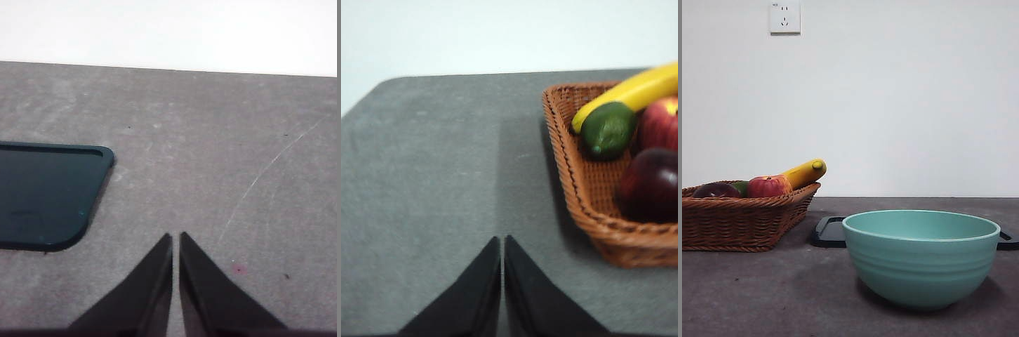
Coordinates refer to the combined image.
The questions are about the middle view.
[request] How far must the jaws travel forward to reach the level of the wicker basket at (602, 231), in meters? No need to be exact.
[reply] Around 0.07 m
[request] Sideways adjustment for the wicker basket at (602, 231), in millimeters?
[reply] 63 mm to the right
